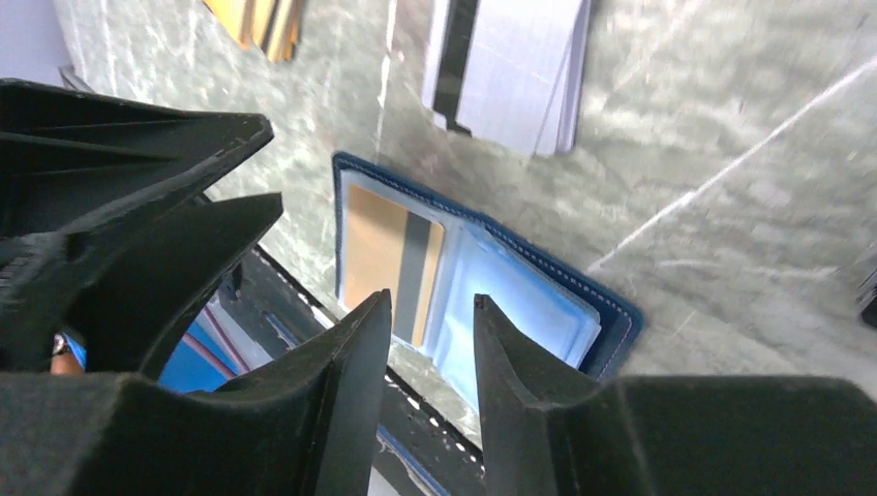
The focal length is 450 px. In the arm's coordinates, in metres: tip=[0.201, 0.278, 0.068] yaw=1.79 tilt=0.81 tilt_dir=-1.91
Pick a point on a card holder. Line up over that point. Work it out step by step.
Card holder: pixel (421, 247)
Where the gripper would land: (514, 249)
Gap right in the picture ≈ -0.046 m
Gap up in the picture ≈ -0.012 m
Picture right, in the arm's axes = (cos(yaw), sin(yaw)) = (cos(1.79), sin(1.79)) = (-0.217, 0.976)
Picture up, in the arm's axes = (-sin(yaw), cos(yaw)) = (-0.976, -0.217)
Move = gap right * picture right + gap up * picture up = -0.046 * (-0.217, 0.976) + (-0.012) * (-0.976, -0.217) = (0.022, -0.042) m
New position = tip + move = (0.201, 0.278) + (0.022, -0.042) = (0.223, 0.236) m
Length of the move = sqrt(0.022^2 + (-0.042)^2) = 0.047 m
Lined up before moving (within 0.02 m)? 0.047 >= 0.02, so no
